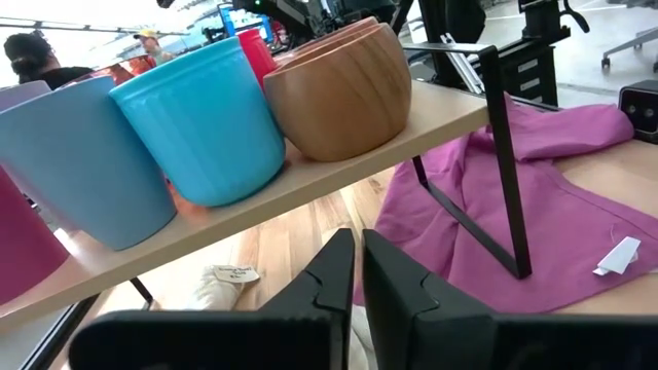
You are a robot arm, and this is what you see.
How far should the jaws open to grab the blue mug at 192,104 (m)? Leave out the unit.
0.075
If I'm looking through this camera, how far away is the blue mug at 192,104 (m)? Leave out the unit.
0.183
